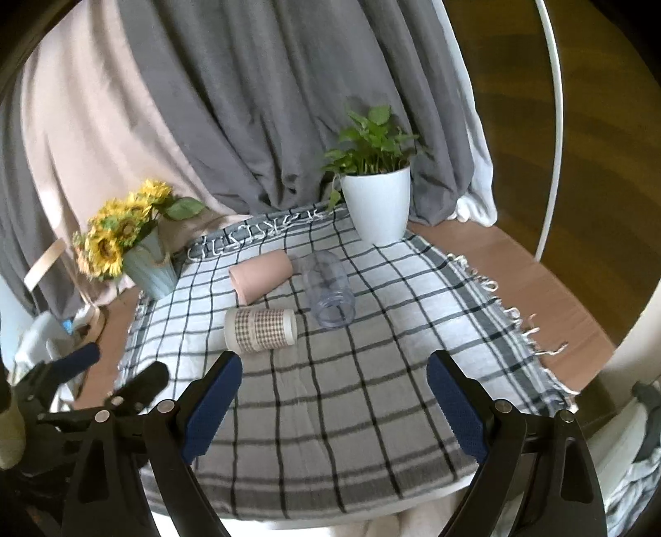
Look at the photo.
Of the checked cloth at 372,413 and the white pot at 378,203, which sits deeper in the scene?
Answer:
the white pot
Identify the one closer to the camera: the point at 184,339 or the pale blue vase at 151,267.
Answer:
the point at 184,339
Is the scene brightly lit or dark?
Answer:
Fairly brightly lit
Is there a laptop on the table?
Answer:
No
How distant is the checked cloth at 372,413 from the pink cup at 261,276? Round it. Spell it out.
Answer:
eleven inches
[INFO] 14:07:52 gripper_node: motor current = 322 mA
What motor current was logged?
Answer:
322 mA
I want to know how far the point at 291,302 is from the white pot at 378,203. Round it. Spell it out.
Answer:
nine inches
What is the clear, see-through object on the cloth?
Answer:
A transparent cup
